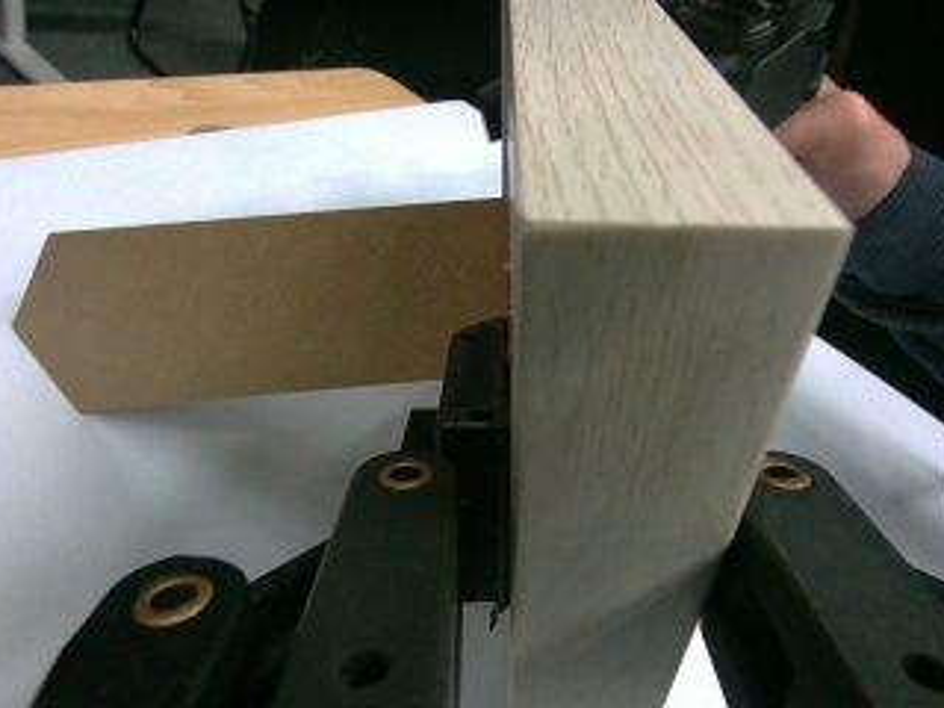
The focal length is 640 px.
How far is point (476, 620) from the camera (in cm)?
22.2
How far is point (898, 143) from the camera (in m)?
0.281
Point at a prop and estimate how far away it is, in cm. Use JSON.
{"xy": [261, 302], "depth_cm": 20.0}
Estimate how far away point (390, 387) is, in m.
0.287
